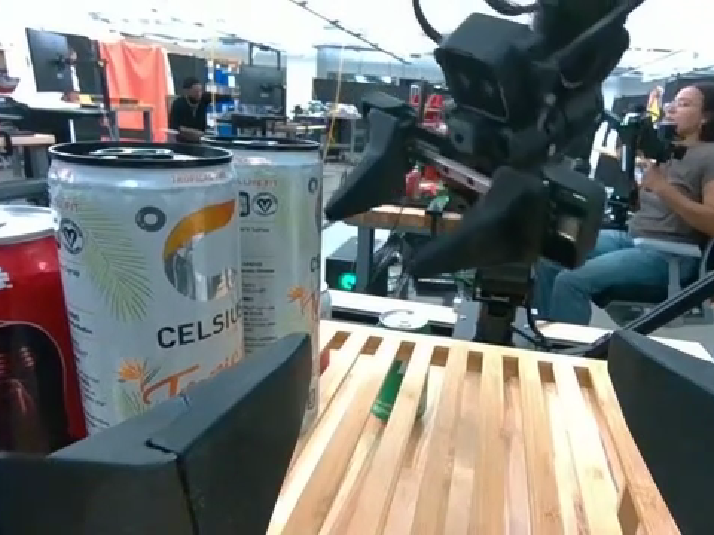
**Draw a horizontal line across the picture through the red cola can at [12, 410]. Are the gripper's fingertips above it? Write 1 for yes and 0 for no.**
1

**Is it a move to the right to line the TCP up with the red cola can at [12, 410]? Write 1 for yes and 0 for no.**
0

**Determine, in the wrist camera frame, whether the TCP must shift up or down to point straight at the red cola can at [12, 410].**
Down

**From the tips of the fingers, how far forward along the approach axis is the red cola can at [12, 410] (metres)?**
Roughly 0.052 m

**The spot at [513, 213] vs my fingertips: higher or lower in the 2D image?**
Higher

